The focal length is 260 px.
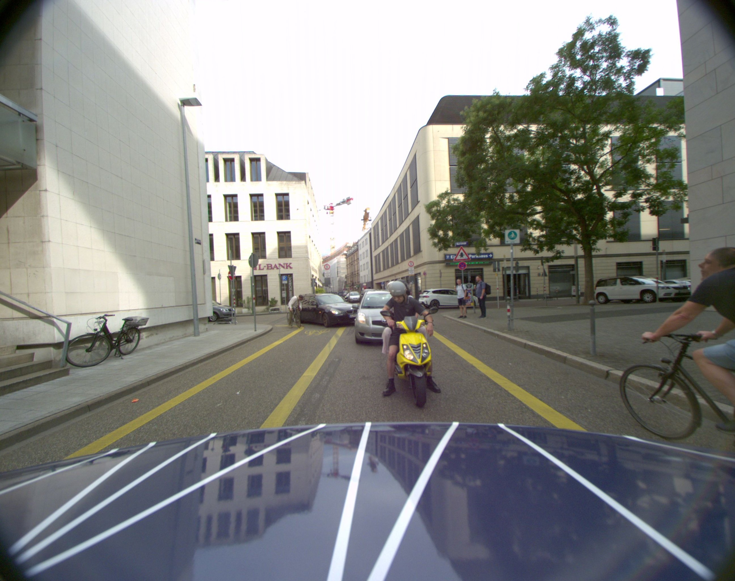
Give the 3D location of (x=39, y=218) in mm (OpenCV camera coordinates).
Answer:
(-6461, -1462, 5060)

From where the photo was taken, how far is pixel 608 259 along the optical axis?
2714cm

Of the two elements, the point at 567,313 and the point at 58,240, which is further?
the point at 567,313

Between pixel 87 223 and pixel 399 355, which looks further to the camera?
pixel 87 223

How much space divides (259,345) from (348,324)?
356 cm

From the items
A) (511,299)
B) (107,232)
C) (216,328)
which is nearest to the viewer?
(107,232)

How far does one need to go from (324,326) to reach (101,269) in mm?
7077

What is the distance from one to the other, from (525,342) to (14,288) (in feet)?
37.4

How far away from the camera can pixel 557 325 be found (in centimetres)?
862

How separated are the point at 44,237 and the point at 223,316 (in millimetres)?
12705

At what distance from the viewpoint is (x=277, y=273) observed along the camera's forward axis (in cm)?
2465

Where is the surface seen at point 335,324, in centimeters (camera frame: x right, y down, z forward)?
(-139, 129, 1065)

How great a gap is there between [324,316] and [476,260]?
20.3 m

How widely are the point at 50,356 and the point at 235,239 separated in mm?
21521

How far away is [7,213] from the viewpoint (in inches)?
198

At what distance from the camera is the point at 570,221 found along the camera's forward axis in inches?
713

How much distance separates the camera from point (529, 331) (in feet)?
26.7

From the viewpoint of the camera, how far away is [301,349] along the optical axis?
7.67 m

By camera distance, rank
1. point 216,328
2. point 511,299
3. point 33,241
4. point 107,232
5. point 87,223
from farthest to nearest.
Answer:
point 511,299 → point 216,328 → point 107,232 → point 87,223 → point 33,241

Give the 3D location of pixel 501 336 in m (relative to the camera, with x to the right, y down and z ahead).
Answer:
(4.06, 1.32, 7.89)

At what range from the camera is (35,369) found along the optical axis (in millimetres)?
5144

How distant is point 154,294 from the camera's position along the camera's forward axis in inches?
311

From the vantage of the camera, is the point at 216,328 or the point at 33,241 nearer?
the point at 33,241
